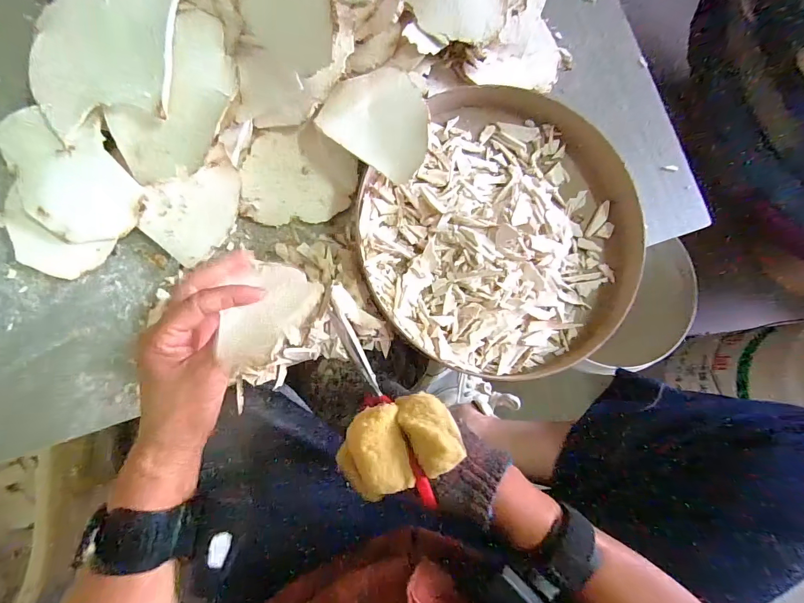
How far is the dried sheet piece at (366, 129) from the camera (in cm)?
37.1
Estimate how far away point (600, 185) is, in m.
0.386
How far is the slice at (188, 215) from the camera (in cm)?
37.3
